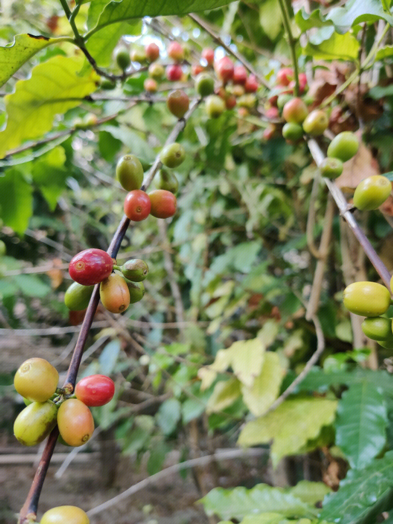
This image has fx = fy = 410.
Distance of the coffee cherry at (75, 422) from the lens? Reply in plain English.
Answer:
Measured from the camera, the coffee cherry at (75, 422) is 13.3 cm away.
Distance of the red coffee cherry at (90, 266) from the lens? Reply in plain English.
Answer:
Measured from the camera, the red coffee cherry at (90, 266) is 14.2 cm away.
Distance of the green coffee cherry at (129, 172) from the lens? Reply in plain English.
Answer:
Measured from the camera, the green coffee cherry at (129, 172) is 17.5 cm away.
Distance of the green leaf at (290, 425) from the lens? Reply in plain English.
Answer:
Measured from the camera, the green leaf at (290, 425) is 32.8 cm away.
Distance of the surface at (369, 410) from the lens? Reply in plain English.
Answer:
Measured from the camera, the surface at (369, 410) is 27.7 cm away.
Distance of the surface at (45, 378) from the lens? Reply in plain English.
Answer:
Measured from the camera, the surface at (45, 378) is 13.9 cm away.
